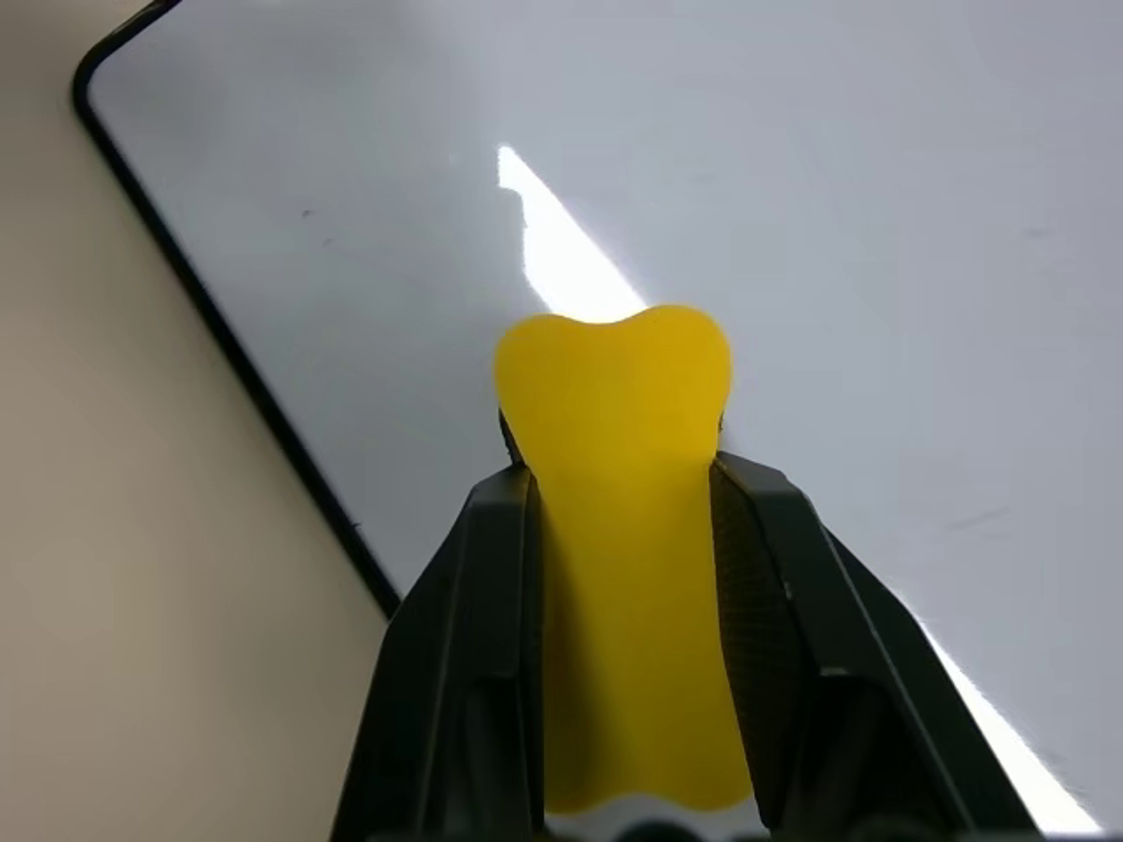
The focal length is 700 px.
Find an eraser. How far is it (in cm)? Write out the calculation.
Position in the image: (618, 527)
Endpoints: (611, 323), (633, 792)
Span in the image = √((633 - 611)² + (792 - 323)²) = 470 px
Real span ≈ 6.2 cm
Distance = focal length × real span / span in the image = 700 × 6.2 / 470 = 9.2 cm
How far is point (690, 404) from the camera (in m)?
0.097
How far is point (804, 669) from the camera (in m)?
0.062
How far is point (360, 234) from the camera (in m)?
0.150
